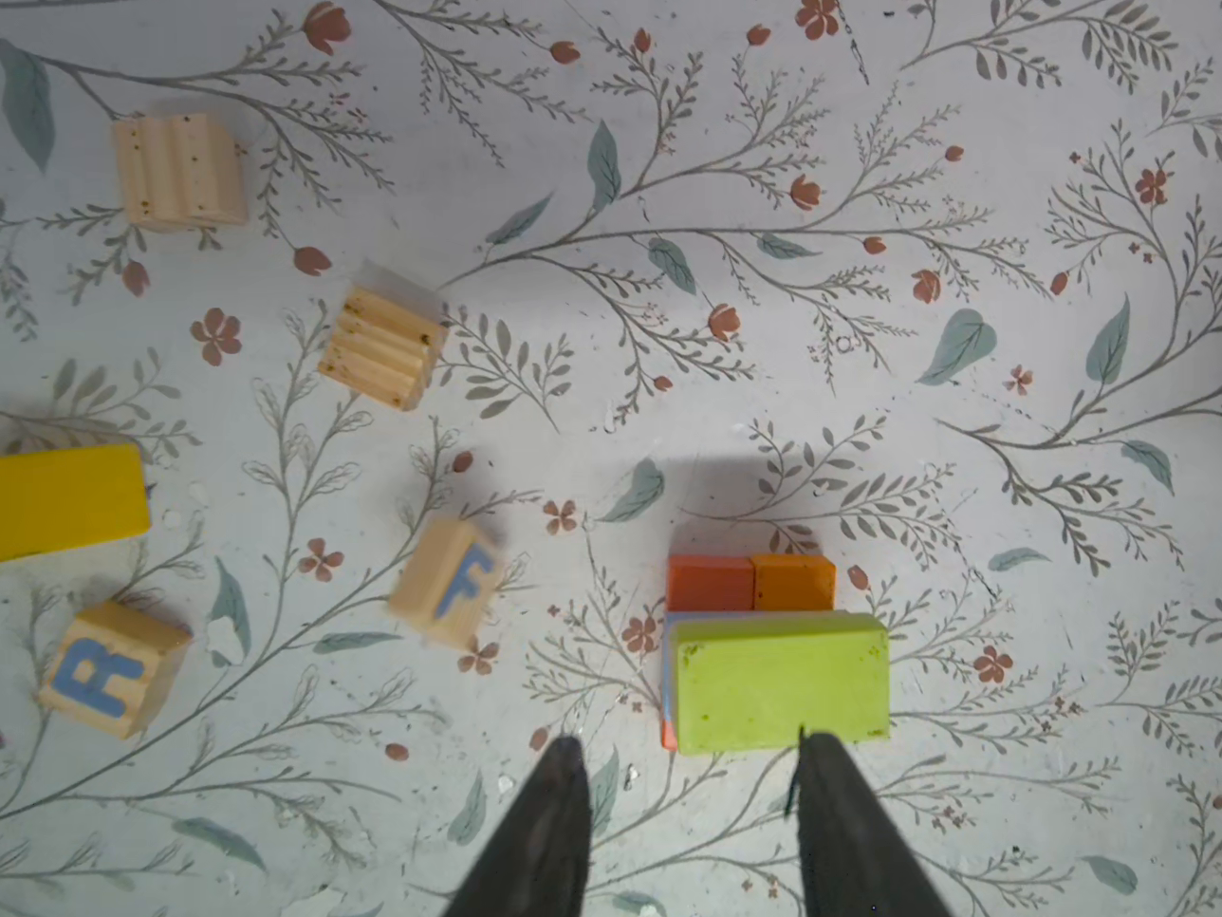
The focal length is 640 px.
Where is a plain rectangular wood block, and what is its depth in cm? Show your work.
Position in the image: (440, 597)
Edge pixels: (409, 560), (489, 599)
Span in pixels = √((489 - 409)² + (599 - 560)²) = 89 px
True span ≈ 2.9 cm
Distance = focal length · true span / span in pixels = 640 · 2.9 / 89 = 20.9 cm
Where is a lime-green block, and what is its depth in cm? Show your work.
Position in the image: (768, 677)
Edge pixels: (676, 689), (888, 672)
Span in pixels = √((888 - 676)² + (689 - 672)²) = 213 px
True span ≈ 6.0 cm
Distance = focal length · true span / span in pixels = 640 · 6.0 / 213 = 18.0 cm
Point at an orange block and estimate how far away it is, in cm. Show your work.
Position in the image: (794, 582)
Edge pixels: (754, 582), (835, 582)
Span in pixels = 835 - 754 = 81 px
True span ≈ 2.9 cm
Distance = focal length · true span / span in pixels = 640 · 2.9 / 81 = 22.9 cm
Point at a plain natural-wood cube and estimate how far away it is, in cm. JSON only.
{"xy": [175, 155], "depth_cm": 20.3}
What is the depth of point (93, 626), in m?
0.205
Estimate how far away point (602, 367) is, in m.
0.231
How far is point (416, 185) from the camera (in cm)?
22.4
